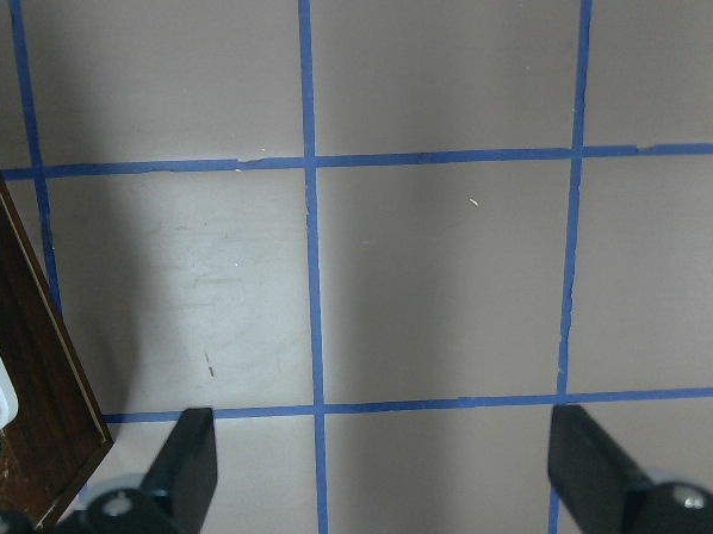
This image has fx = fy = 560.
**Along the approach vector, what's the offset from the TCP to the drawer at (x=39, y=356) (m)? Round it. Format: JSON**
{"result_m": 0.28}

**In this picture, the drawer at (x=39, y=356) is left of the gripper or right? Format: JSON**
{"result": "left"}

